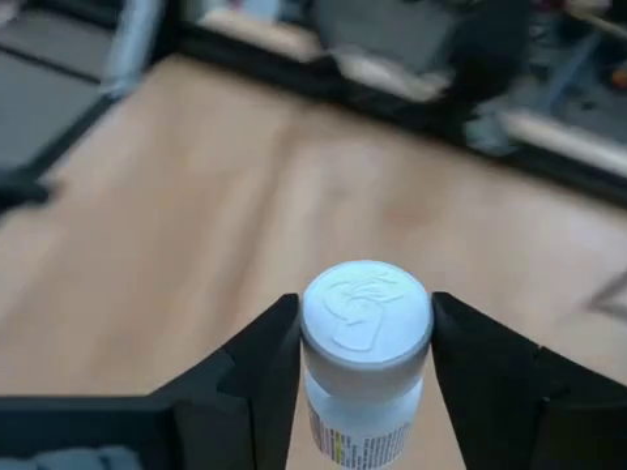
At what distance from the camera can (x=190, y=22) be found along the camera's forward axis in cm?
48.6

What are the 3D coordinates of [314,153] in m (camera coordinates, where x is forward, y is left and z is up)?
(0.448, -0.001, 0.086)

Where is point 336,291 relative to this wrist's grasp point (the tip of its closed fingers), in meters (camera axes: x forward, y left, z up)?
(-0.004, 0.007, 0.005)

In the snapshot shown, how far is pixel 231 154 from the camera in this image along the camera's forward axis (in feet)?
1.347

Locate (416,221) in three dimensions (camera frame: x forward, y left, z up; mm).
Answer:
(417, -102, 14)

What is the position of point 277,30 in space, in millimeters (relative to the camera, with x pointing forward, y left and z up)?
(576, 49, 279)

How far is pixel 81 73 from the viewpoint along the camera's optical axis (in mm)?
1754

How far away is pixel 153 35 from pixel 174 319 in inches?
13.45

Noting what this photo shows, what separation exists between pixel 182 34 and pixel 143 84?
3.47 inches

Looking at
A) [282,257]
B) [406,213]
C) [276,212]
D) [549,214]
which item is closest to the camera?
[282,257]

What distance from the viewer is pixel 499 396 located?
6.8cm

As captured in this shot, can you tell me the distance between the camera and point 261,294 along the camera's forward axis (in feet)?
1.034

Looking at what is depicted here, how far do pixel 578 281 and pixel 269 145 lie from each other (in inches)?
13.58

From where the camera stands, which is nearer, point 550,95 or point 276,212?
point 276,212

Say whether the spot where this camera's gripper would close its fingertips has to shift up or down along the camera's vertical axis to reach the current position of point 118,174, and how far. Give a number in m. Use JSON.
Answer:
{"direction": "up", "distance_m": 0.070}

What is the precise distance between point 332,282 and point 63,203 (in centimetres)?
29.2

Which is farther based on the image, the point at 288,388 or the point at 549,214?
the point at 549,214

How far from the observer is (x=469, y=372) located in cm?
7.9

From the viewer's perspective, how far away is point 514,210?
47.5 cm

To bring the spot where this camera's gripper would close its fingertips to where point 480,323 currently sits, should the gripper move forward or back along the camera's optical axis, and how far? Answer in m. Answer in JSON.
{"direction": "back", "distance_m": 0.025}

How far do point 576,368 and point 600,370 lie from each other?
0.366 m

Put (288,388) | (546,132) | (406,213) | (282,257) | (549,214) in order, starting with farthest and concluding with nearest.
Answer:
(546,132)
(549,214)
(406,213)
(282,257)
(288,388)

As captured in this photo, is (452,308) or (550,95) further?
(550,95)

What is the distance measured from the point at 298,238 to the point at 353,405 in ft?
0.852

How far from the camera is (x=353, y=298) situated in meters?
0.103

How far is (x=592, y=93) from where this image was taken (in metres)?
3.135

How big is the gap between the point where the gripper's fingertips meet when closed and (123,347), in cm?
20.8
